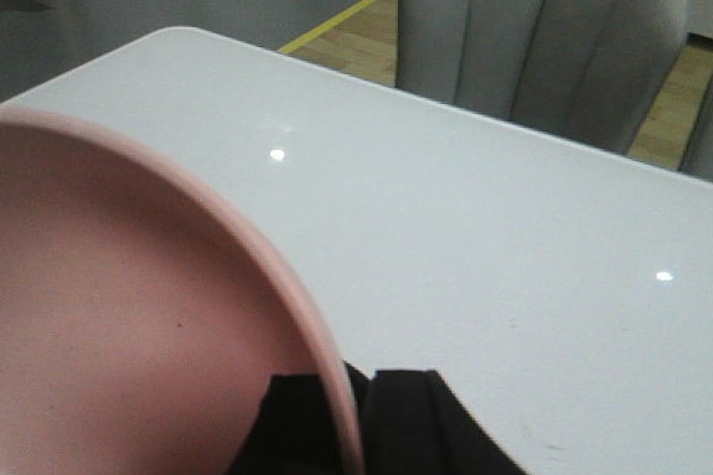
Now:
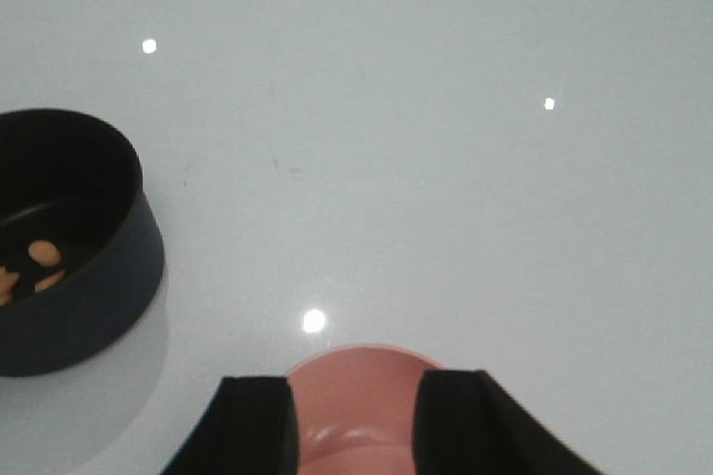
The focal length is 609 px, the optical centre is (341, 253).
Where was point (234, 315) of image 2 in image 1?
out of view
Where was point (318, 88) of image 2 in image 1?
[571, 314]
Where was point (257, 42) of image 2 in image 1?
[492, 237]
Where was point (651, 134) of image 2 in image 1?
out of view
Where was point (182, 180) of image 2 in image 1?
hidden
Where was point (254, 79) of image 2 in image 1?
[492, 286]
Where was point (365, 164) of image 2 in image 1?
[647, 445]
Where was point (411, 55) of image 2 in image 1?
[686, 289]
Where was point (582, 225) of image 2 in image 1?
out of view
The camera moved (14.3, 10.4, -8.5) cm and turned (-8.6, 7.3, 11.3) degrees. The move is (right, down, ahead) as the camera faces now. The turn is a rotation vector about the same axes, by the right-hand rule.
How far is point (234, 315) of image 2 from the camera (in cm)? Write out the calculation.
In image 1: out of view, so can't triangulate
Depth by eye ≈ 43.1 cm
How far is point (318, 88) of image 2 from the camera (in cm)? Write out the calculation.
In image 1: (571, 314)
Lens distortion: small
Without the rotation = (571, 314) rotated by (8.6, -7.3, -11.3) degrees = (485, 185)
Parallax in x = 485 - 318 = 167 px
Pixels from centre = 485 - 341 = 144 px
Depth = (focal length · move right - pixels from centre · move ahead) / parallax = (609 · 14.3 - 144 · (-8.5)) / 167 = (8708.7 - (-1224)) / 167 = 9932.7 / 167 = 59.5 cm
